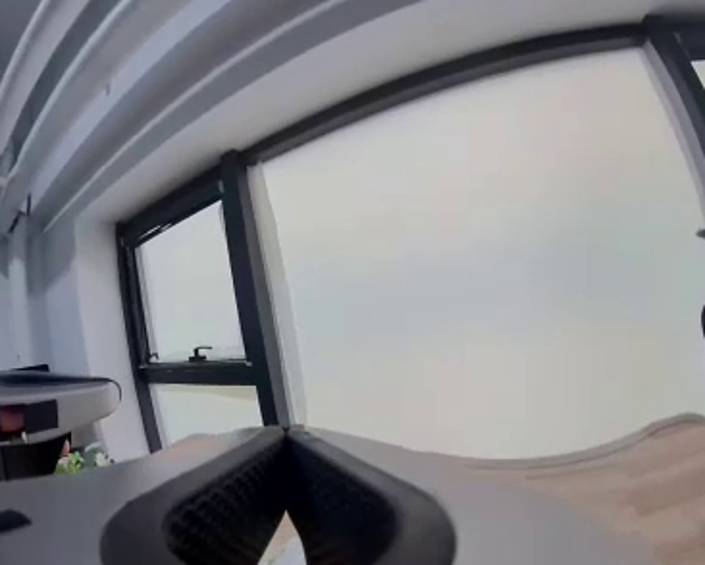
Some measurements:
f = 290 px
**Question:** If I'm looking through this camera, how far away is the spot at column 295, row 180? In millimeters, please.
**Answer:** Estimated at 1069mm.

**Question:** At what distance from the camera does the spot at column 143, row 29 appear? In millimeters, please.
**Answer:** Close to 535mm.

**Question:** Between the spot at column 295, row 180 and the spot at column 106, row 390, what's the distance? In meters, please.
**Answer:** That's roughly 1.036m.

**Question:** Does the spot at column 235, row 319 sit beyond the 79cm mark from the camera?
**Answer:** Yes.

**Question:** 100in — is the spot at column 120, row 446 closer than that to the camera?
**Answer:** Yes.

